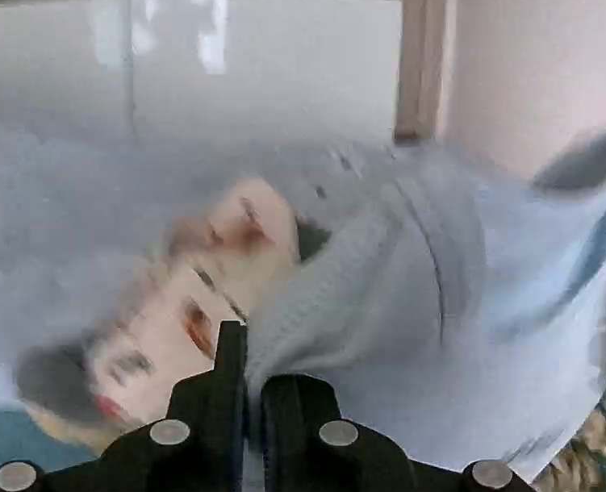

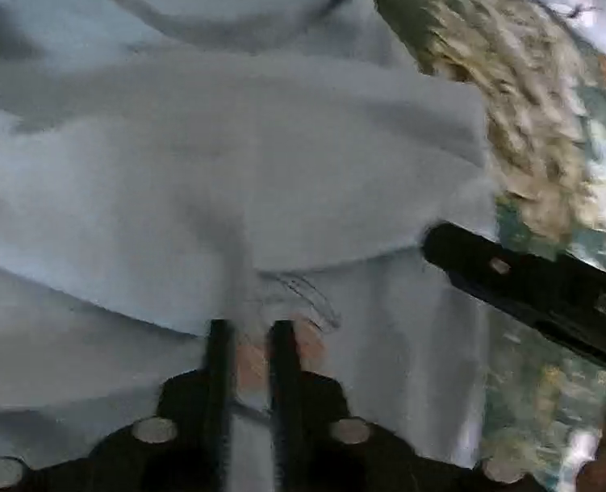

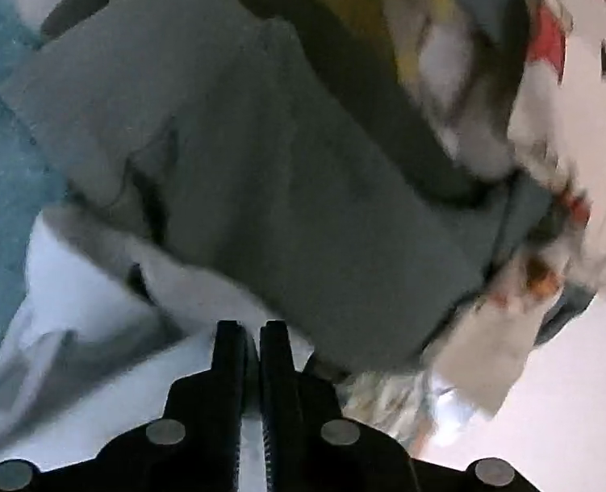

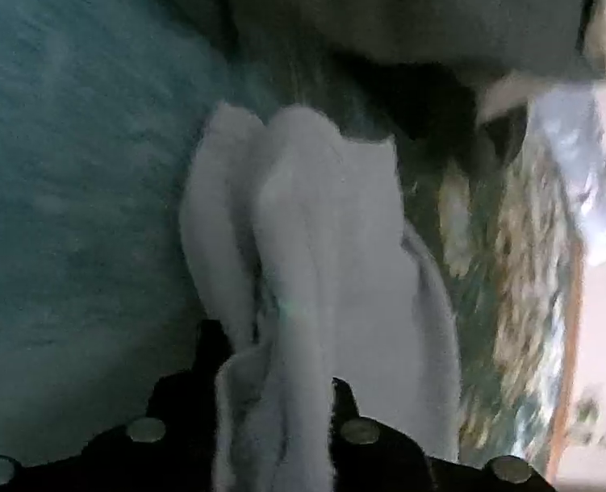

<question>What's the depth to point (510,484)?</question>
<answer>~8 centimeters</answer>
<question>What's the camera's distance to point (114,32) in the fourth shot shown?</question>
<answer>~13 centimeters</answer>
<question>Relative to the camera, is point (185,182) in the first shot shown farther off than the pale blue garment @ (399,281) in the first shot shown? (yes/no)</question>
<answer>yes</answer>
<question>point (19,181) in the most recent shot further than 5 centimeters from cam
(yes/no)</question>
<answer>yes</answer>
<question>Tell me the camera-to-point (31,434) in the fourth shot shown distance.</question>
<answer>~11 centimeters</answer>
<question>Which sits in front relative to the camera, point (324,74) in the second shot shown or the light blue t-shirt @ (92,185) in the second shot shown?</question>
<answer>the light blue t-shirt @ (92,185) in the second shot shown</answer>
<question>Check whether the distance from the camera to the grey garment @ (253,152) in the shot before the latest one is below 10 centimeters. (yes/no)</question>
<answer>no</answer>
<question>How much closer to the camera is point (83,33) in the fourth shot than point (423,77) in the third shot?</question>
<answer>15 centimeters</answer>
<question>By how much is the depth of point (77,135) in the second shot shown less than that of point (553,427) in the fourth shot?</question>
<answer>60 centimeters</answer>
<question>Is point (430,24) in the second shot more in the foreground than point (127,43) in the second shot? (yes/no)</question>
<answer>no</answer>
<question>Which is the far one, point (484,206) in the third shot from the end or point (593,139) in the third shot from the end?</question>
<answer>point (593,139) in the third shot from the end</answer>
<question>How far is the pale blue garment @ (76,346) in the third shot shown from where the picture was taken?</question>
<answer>~16 centimeters</answer>
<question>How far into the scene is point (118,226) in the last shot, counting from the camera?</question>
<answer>~13 centimeters</answer>
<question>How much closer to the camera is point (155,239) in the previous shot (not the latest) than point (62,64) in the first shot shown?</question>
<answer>124 centimeters</answer>
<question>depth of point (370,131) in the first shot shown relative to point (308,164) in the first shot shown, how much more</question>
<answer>~50 centimeters</answer>
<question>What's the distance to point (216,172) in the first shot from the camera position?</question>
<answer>~123 centimeters</answer>
